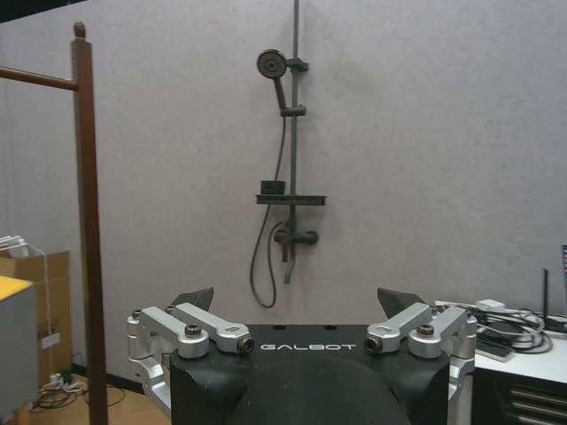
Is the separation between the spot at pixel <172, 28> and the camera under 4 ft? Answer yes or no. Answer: No.
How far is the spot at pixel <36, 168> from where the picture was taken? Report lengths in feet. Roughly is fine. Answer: 7
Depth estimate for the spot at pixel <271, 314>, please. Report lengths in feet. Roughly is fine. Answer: 5
